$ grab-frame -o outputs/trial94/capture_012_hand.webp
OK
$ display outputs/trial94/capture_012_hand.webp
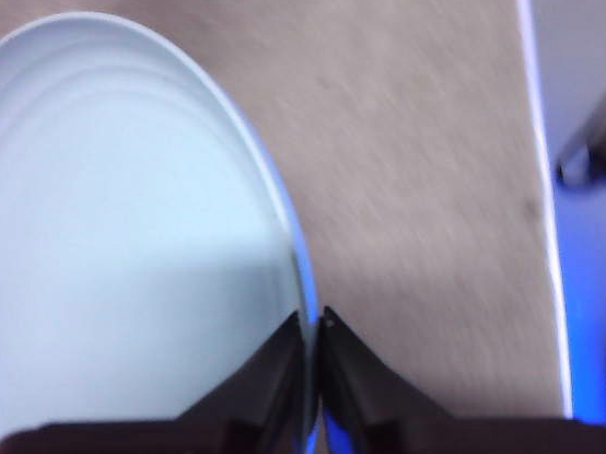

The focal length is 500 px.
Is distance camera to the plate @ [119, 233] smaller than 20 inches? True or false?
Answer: True
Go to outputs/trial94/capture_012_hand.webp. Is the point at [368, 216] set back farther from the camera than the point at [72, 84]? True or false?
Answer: True
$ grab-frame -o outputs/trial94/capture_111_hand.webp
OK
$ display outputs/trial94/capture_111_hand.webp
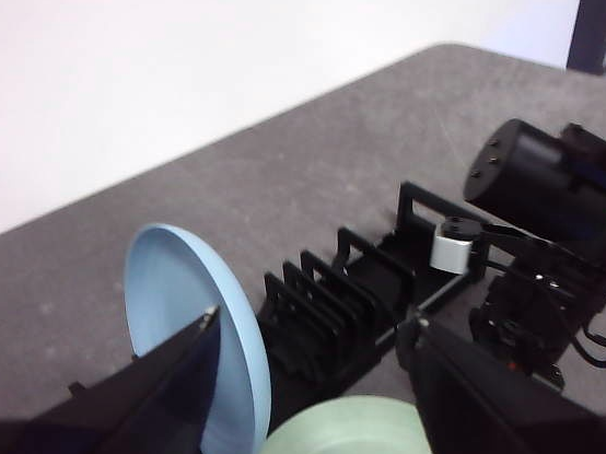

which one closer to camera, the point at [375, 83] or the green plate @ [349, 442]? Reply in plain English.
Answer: Depth-wise, of the point at [375, 83] and the green plate @ [349, 442], the nearer is the green plate @ [349, 442].
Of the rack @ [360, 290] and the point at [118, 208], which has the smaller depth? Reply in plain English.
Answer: Between the rack @ [360, 290] and the point at [118, 208], the one closer to the camera is the rack @ [360, 290].
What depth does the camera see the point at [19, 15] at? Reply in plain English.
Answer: The z-distance from the camera to the point at [19, 15] is 25.3 inches.
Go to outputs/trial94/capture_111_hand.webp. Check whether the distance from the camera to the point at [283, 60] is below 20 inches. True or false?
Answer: False
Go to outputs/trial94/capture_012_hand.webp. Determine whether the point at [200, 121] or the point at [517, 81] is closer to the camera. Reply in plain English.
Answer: Comparing the point at [200, 121] and the point at [517, 81], the smaller distance from the camera belongs to the point at [200, 121].
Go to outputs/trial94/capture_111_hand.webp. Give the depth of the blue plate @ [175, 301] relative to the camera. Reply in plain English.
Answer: The camera is separated from the blue plate @ [175, 301] by 17.4 inches.
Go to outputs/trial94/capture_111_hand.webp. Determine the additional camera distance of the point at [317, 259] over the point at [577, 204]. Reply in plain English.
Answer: From the viewpoint, the point at [317, 259] is farther than the point at [577, 204] by approximately 7.1 inches.
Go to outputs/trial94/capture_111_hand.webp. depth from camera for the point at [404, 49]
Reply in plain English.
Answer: The distance between the lens and the point at [404, 49] is 43.9 inches.
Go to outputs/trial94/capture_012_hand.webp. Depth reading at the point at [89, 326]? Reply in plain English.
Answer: The range from the camera to the point at [89, 326] is 7.5 inches.
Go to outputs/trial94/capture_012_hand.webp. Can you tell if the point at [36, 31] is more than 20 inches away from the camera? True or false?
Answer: False
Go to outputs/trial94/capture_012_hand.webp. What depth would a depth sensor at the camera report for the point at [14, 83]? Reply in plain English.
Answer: The estimated depth of the point at [14, 83] from the camera is 7.5 inches.
